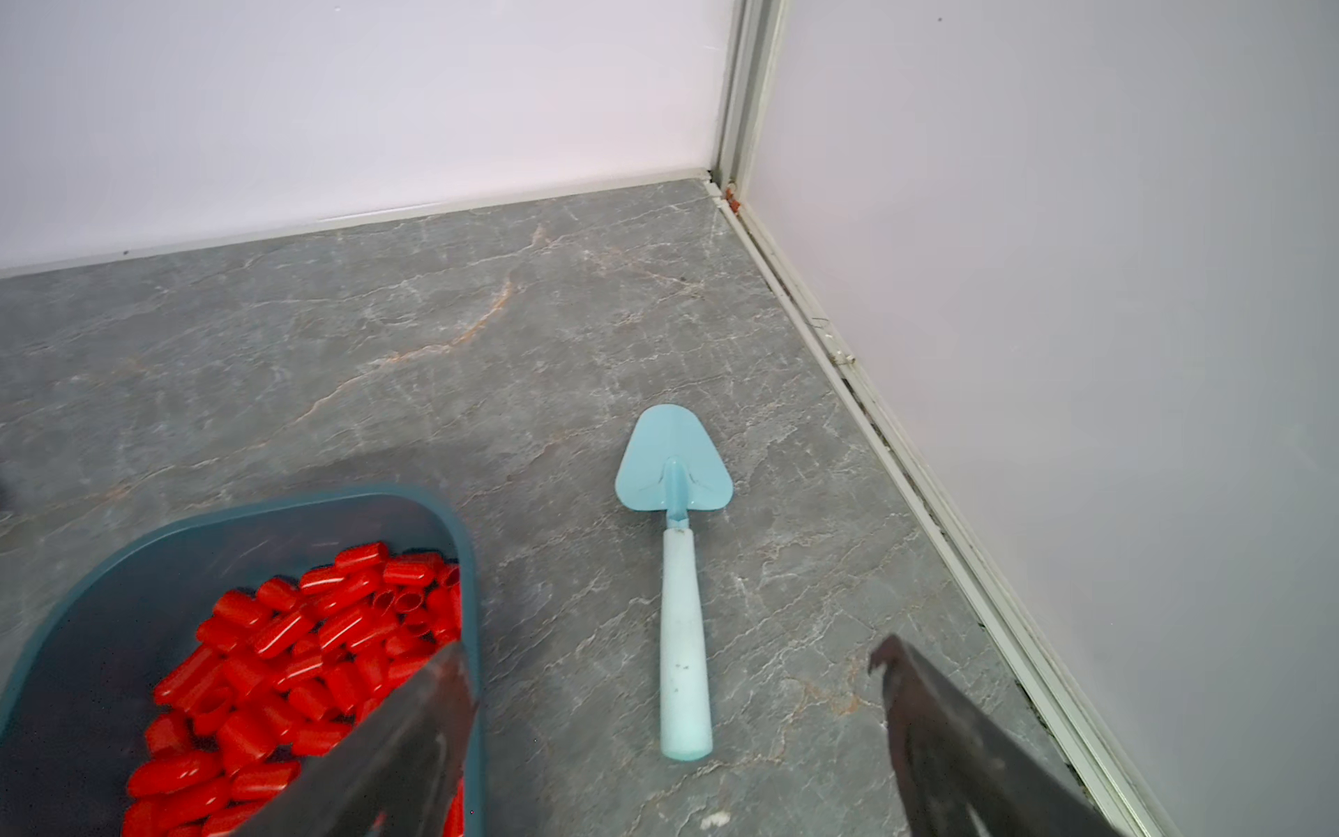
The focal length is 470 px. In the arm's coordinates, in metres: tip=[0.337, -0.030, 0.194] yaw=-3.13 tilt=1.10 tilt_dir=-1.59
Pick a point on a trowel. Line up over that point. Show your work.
Trowel: pixel (676, 579)
Where the gripper would land: (647, 737)
Gap right in the picture: about 0.012 m
Gap up in the picture: about 0.066 m
Picture right, in the arm's axes = (cos(yaw), sin(yaw)) = (cos(-3.13), sin(-3.13)) = (-1.000, -0.012)
Picture up, in the arm's axes = (-sin(yaw), cos(yaw)) = (0.012, -1.000)
Move = gap right * picture right + gap up * picture up = 0.012 * (-1.000, -0.012) + 0.066 * (0.012, -1.000) = (-0.011, -0.066) m
Goal = tip + move = (0.337, -0.030) + (-0.011, -0.066) = (0.326, -0.096) m
Length of the move = sqrt((-0.011)^2 + (-0.066)^2) = 0.067 m
Lined up before moving (within 0.02 m)? 0.067 >= 0.02, so no
